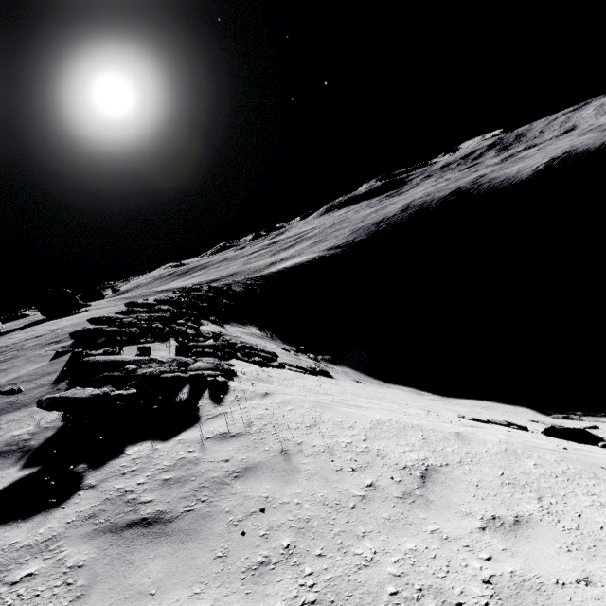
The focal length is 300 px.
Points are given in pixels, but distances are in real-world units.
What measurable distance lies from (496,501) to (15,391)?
10.7 m

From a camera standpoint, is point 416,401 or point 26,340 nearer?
point 416,401

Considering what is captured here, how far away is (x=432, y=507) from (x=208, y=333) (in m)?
15.9

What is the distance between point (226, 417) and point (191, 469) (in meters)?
1.74

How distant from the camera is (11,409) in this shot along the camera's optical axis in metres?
8.60

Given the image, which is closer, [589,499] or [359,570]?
[359,570]

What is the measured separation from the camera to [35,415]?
24.6 ft

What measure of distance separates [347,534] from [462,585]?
1.13 meters

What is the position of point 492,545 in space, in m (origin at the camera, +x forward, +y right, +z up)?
(3.00, 1.88, -2.40)

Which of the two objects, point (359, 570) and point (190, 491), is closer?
point (359, 570)

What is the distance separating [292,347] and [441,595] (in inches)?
937

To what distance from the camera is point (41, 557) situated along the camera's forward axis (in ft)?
10.2

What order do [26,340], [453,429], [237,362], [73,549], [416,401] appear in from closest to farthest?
[73,549] → [453,429] → [237,362] → [416,401] → [26,340]

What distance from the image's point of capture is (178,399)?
24.3ft

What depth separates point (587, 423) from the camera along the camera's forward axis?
18.1 meters

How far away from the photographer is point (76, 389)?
6.10m

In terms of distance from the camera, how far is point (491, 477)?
4.14 metres

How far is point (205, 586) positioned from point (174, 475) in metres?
1.88

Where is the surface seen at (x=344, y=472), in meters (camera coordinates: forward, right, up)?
(4.34, 0.59, -2.42)

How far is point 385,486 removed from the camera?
158 inches

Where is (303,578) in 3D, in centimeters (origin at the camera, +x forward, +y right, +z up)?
(277, 0, -251)

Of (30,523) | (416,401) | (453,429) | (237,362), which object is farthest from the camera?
(416,401)

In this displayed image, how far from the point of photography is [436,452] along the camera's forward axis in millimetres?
4773
